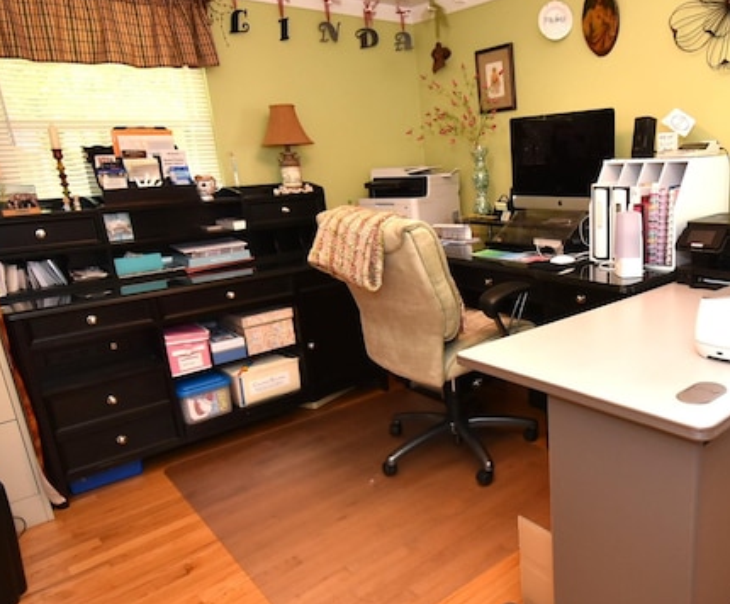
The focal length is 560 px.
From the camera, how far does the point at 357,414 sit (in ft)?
9.68

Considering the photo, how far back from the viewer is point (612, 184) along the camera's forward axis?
2241 millimetres

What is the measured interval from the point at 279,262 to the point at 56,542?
156cm

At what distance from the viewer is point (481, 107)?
10.8 feet

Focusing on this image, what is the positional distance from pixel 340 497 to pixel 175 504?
68cm

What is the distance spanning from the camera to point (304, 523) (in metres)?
2.08

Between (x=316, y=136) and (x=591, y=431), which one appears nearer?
(x=591, y=431)

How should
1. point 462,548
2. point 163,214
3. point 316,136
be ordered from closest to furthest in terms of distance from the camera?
1. point 462,548
2. point 163,214
3. point 316,136

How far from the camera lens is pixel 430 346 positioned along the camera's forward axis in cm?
207

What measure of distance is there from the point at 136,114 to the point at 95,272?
2.74ft

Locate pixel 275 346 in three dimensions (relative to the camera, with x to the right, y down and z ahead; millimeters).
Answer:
(-451, 231, 2849)

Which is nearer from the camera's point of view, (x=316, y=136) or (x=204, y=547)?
(x=204, y=547)

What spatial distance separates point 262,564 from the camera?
6.20 feet

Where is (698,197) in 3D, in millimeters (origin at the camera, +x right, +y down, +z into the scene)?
(1290, -402, 2104)

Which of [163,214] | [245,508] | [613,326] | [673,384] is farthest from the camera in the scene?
[163,214]

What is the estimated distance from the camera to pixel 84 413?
2.37 meters

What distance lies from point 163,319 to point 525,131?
194cm

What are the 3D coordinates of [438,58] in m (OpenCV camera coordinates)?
(0.46, -1.51, 3.47)

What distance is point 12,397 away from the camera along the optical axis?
2141 mm

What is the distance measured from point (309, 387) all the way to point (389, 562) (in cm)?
126

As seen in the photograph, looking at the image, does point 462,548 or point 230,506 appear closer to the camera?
point 462,548

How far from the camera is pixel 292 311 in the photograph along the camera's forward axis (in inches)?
113

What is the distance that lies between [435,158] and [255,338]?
181 centimetres
